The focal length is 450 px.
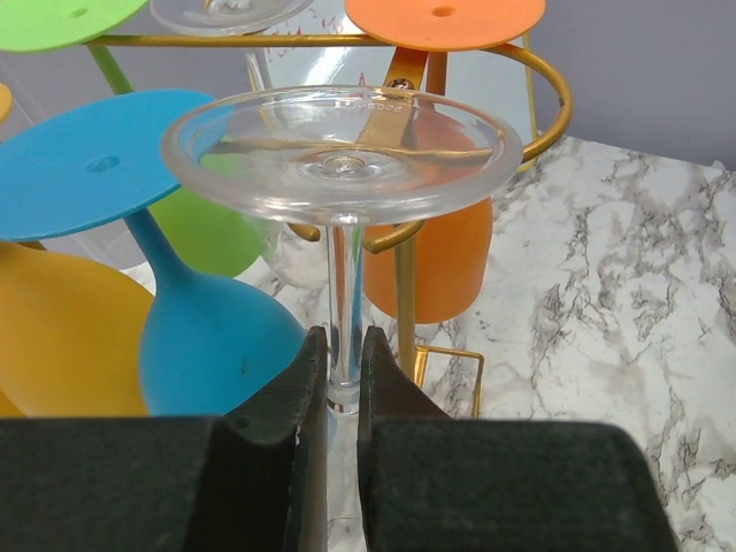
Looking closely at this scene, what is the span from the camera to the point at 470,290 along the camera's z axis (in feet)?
0.888

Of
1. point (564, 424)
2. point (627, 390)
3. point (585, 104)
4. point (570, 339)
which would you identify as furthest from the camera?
point (585, 104)

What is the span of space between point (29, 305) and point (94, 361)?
0.035 m

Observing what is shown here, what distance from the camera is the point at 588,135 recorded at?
0.707 m

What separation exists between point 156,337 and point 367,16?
145mm

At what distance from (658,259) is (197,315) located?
531 millimetres

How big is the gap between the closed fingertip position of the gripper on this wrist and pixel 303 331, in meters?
0.071

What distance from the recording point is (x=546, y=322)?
475 mm

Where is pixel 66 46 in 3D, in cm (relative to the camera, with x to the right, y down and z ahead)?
(-12.4, -9.5, 18.0)

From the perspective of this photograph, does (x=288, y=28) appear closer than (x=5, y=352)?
No

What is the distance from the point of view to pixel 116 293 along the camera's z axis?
0.211 meters

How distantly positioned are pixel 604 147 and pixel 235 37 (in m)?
0.633

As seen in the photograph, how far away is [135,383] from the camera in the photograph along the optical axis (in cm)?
21.3

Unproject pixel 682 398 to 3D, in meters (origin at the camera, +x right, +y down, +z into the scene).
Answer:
(0.287, 0.108, 0.412)

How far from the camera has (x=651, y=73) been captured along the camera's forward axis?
2.002 feet

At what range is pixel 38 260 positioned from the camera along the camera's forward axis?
0.189 meters

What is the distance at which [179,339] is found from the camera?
0.558ft

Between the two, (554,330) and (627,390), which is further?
(554,330)

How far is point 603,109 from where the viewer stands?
2.204ft

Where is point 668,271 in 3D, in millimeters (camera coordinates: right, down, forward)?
(337, -11, 506)

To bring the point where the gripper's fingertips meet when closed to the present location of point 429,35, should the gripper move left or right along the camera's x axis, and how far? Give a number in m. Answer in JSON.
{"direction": "right", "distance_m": 0.027}

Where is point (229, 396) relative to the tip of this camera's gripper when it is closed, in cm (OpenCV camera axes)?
(-4.9, 2.6, 2.7)

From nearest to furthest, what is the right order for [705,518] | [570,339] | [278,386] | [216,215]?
[278,386], [216,215], [705,518], [570,339]

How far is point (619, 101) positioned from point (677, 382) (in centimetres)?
43.3

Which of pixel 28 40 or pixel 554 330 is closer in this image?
pixel 28 40

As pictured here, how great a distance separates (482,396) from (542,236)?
0.763 ft

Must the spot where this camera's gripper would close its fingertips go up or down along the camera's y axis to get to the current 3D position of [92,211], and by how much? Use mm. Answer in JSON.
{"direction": "up", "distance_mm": 36}
